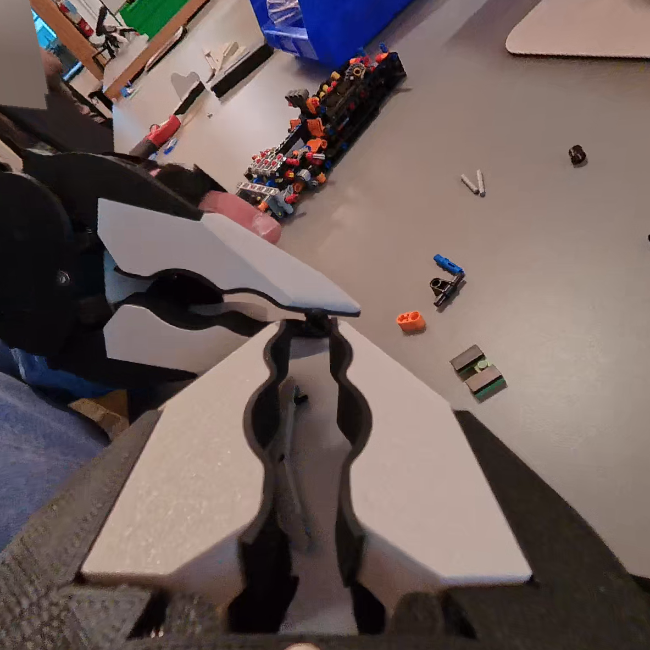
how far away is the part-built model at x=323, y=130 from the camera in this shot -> about 43.9 centimetres
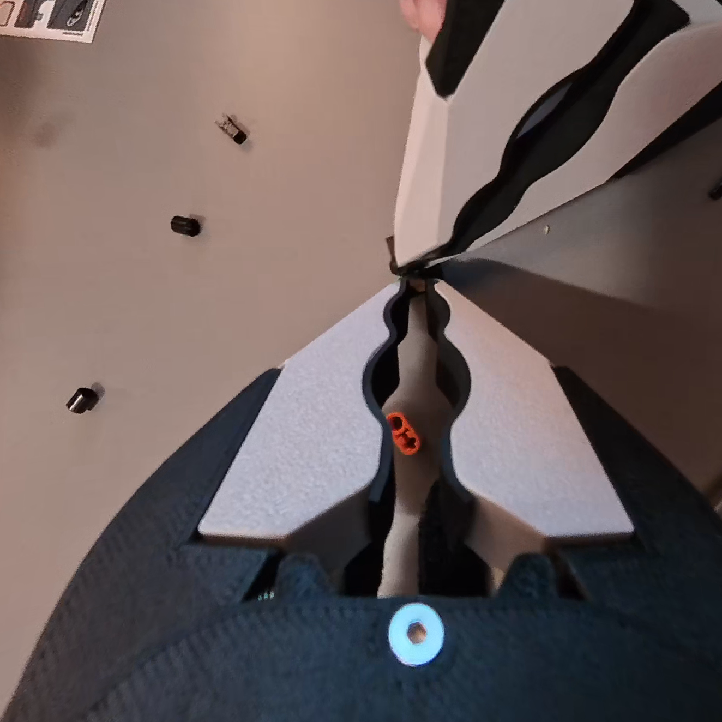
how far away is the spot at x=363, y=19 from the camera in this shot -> about 17.2 centimetres
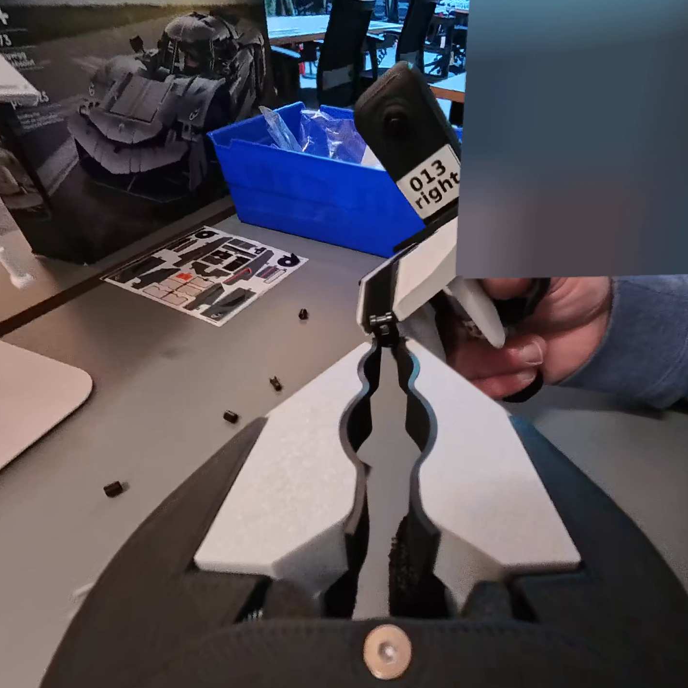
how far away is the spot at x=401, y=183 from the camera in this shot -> about 25.5 centimetres
